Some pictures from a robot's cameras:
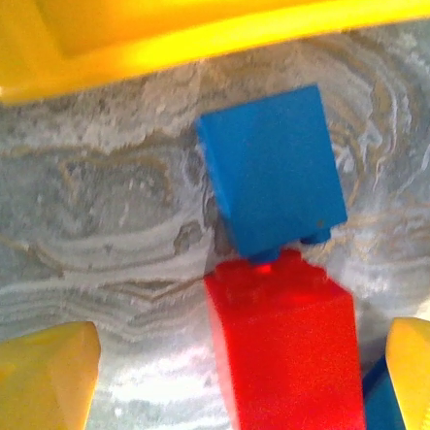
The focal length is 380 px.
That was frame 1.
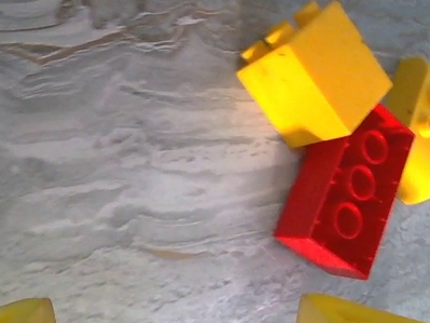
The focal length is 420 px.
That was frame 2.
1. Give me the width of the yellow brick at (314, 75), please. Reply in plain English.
My estimate is 4.3 centimetres.
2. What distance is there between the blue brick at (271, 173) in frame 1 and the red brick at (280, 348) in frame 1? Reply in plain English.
They're about 4.2 centimetres apart.
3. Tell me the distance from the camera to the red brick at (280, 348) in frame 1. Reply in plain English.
Its depth is about 9.0 centimetres.
